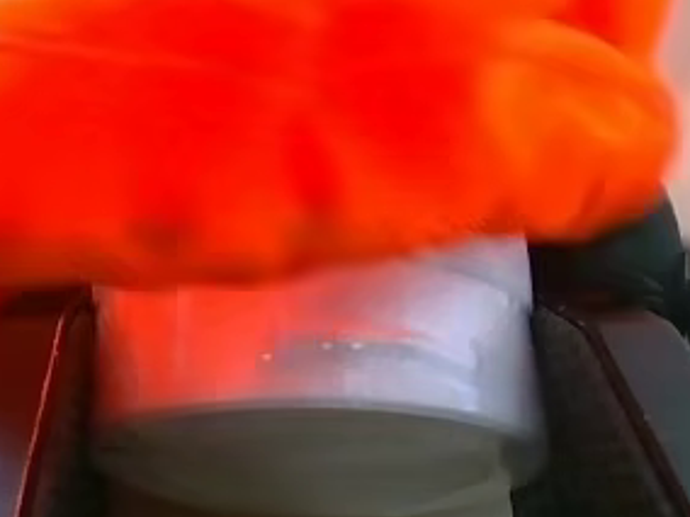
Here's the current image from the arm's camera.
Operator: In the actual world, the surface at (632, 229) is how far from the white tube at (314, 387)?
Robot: 36 mm
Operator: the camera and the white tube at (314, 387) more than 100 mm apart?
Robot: no
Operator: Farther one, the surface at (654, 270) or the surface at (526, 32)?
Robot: the surface at (654, 270)
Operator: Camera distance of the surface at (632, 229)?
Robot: 87 mm
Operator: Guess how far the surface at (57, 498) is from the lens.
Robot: 63 mm
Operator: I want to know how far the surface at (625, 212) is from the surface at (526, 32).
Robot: 22 mm
